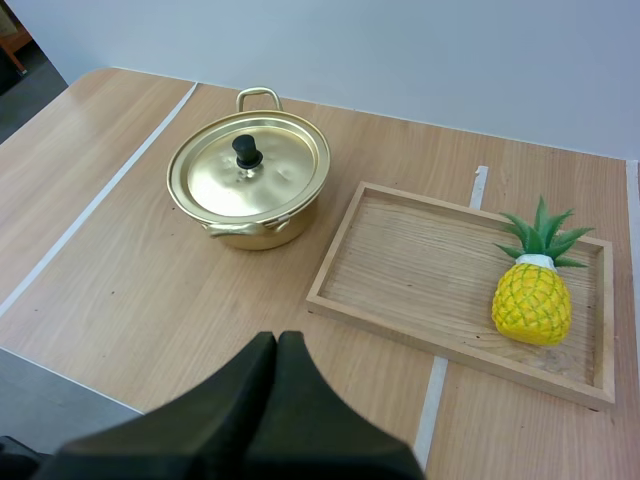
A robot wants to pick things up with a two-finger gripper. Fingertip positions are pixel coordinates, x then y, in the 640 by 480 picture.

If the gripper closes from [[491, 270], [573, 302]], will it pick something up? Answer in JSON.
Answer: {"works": true}

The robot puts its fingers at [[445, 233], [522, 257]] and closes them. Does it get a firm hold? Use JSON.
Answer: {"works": false, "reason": "finger_hits_object"}

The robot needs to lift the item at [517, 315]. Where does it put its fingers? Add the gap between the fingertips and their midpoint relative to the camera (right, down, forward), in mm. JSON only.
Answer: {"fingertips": [[490, 254], [574, 285]], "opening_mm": 72, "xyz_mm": [183, 23, 341]}

